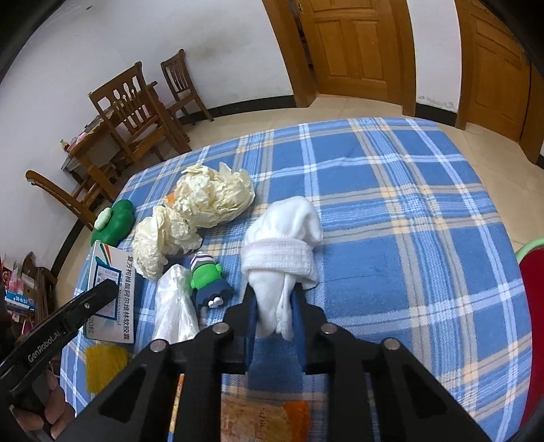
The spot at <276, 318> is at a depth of 4 in.
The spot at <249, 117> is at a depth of 67 in.
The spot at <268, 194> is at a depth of 8 in.
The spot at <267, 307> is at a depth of 4 in.
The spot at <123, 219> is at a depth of 9 in.
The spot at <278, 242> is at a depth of 4 in.
